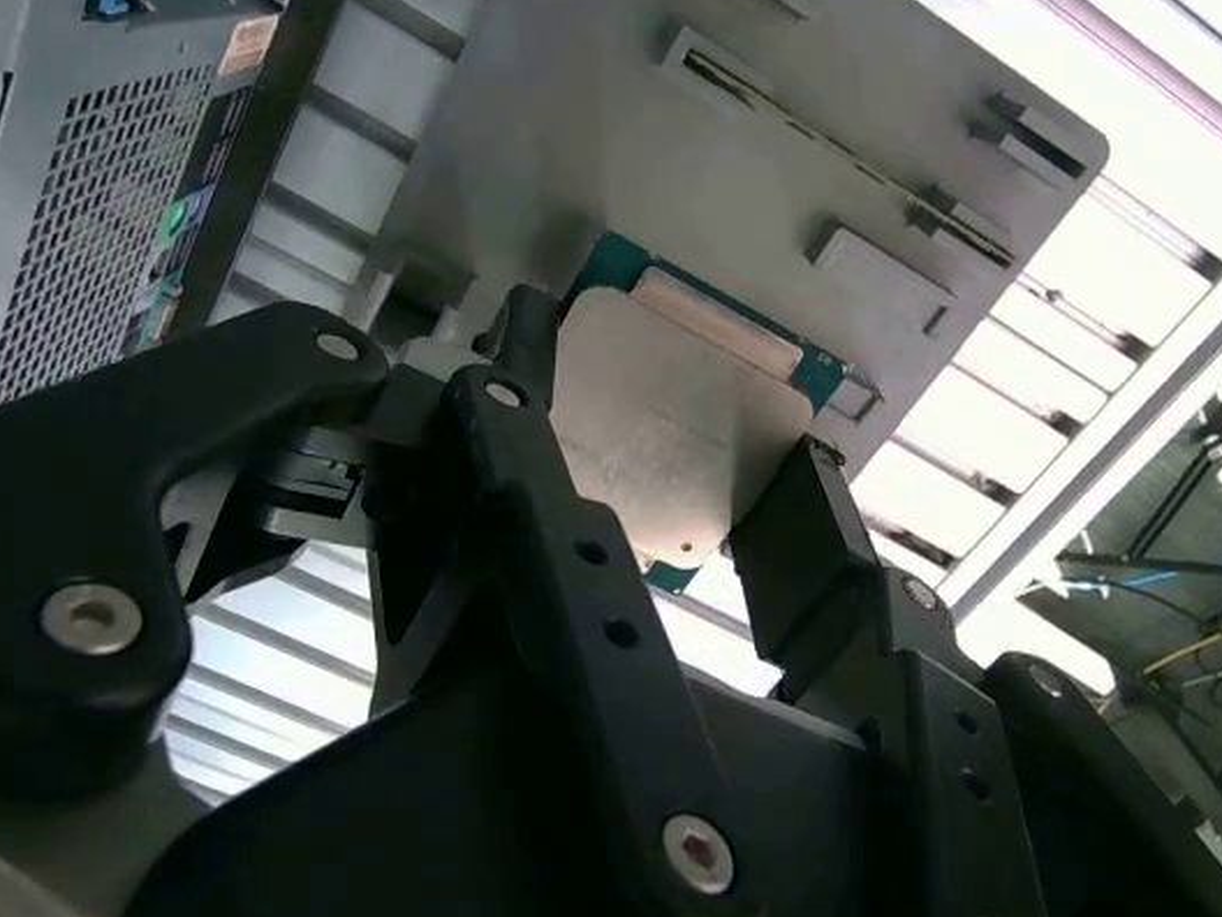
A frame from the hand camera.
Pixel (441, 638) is 27 centimeters above the work surface.
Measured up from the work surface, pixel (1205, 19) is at 0 centimeters.
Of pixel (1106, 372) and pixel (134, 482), pixel (134, 482) is higher.
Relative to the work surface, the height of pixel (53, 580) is 29 centimeters.
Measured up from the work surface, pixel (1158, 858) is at 28 centimeters.
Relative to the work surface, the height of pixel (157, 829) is 30 centimeters.
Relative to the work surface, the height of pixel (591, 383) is 22 centimeters.
